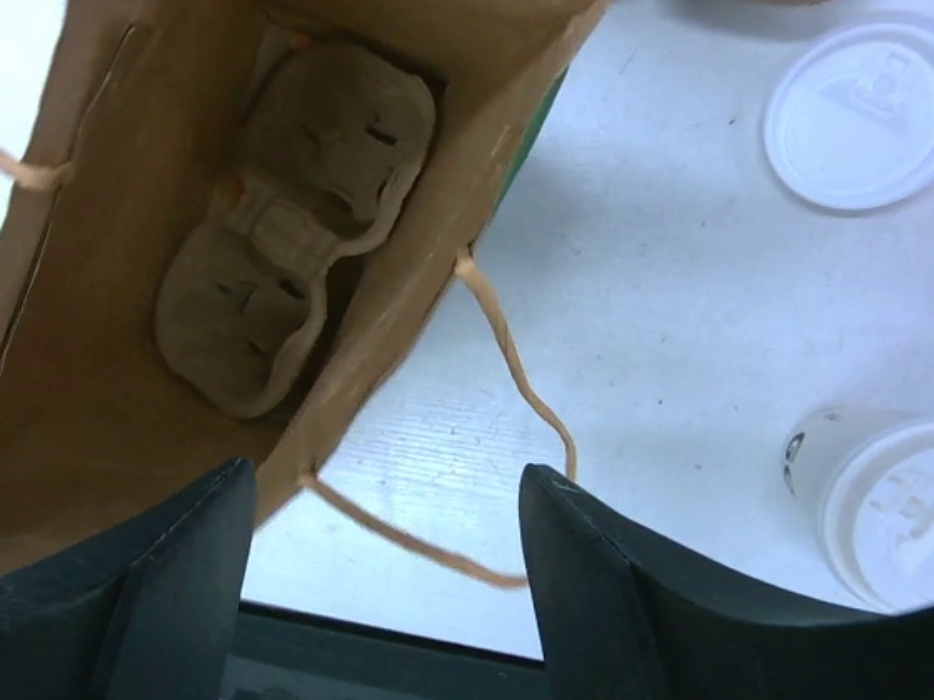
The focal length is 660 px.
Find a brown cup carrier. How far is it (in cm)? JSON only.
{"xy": [339, 129], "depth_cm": 34.2}
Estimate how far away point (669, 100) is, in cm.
36.9
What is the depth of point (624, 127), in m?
0.38
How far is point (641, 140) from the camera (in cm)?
37.6
